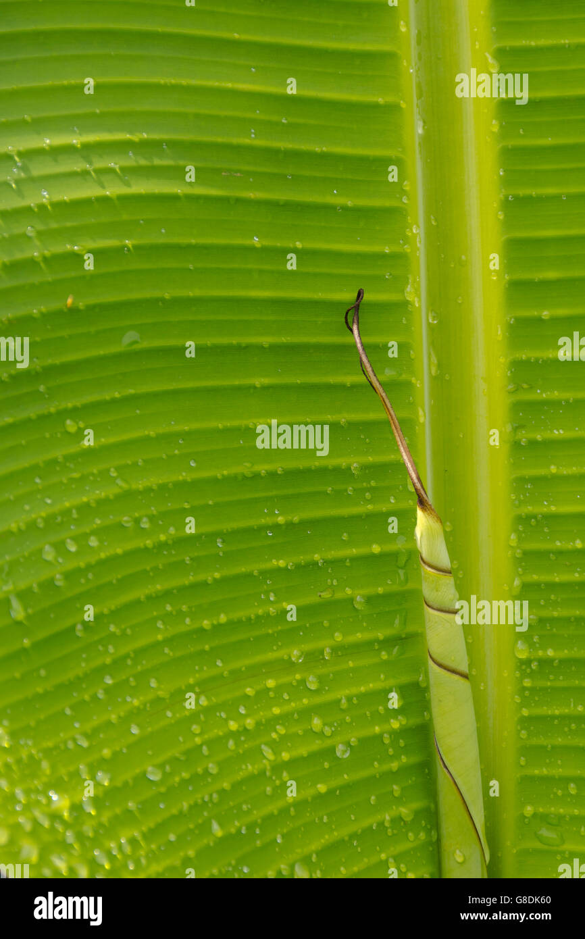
(1) The brown curled stem tip: how long, in cm? No need to be exact. Don't use digits.
Solution: six centimetres
